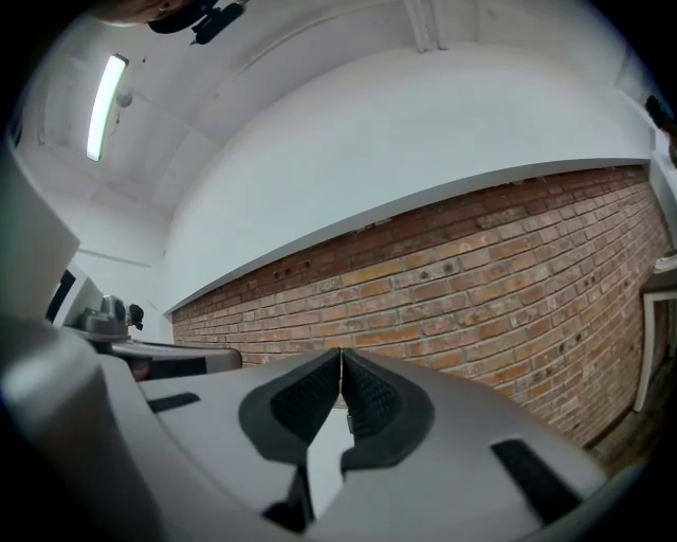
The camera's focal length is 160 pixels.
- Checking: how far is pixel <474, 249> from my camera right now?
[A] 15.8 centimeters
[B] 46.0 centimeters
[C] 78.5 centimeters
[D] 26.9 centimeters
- [B] 46.0 centimeters
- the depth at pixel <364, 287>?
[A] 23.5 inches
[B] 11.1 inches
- [A] 23.5 inches
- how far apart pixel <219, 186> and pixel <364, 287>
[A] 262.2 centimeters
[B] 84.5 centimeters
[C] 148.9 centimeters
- [C] 148.9 centimeters
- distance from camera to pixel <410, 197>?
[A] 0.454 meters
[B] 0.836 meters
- [A] 0.454 meters
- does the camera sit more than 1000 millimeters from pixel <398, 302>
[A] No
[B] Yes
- [A] No
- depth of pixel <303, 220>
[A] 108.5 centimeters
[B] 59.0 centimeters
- [B] 59.0 centimeters
